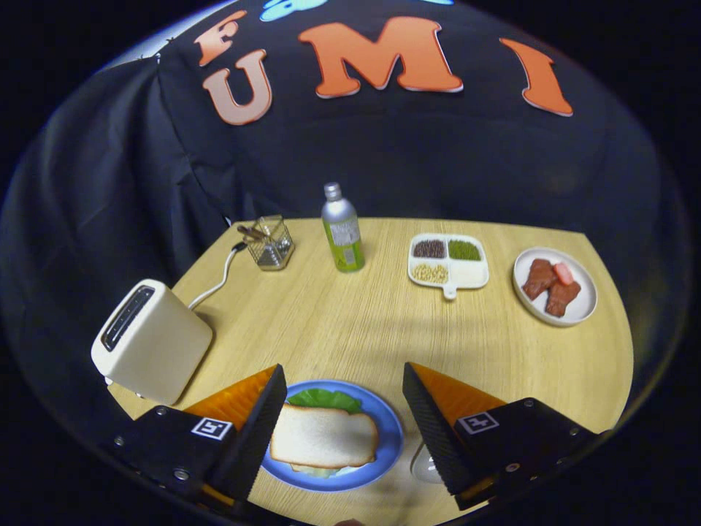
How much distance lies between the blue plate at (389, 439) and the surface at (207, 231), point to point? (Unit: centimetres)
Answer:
111.4
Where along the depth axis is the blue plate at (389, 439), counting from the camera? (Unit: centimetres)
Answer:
20.4
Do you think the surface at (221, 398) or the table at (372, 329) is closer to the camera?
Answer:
surface at (221, 398)
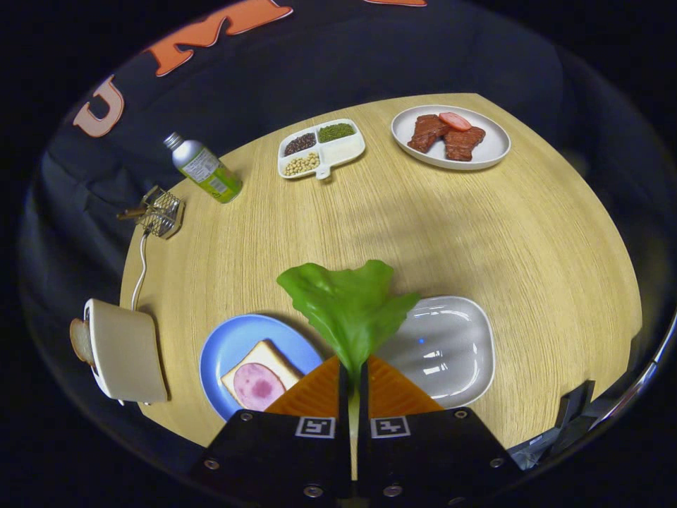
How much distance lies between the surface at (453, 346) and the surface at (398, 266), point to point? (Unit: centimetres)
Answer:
12.0
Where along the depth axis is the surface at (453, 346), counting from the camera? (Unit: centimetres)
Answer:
19.4
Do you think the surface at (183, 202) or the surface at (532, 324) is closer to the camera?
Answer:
surface at (532, 324)
